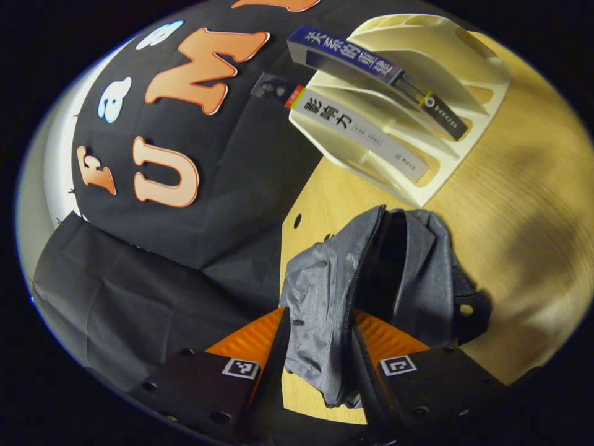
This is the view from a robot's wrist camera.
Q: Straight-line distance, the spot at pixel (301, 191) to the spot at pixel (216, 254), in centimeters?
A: 58.0 cm
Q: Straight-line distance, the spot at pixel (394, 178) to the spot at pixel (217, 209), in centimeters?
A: 69.8 cm
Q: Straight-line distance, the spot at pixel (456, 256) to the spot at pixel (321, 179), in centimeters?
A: 50.8 cm
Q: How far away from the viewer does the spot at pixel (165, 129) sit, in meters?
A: 0.511 m
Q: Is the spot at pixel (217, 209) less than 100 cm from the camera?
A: yes
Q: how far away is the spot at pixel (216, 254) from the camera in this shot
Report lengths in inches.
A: 38.0 in
